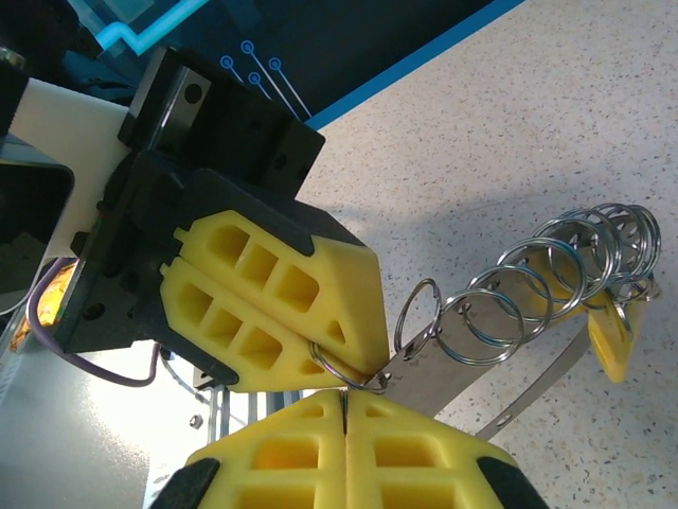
Report the depth value at the point at x=402, y=238. Give it in centimetres. No need to be exact.
Answer: Depth: 38 centimetres.
Report the depth value at the point at x=469, y=273. Give it in centimetres. No need to be exact.
Answer: Depth: 32 centimetres.
Report the depth value at the point at x=618, y=36. Give it in centimetres. No need to be exact.
Answer: Depth: 39 centimetres.
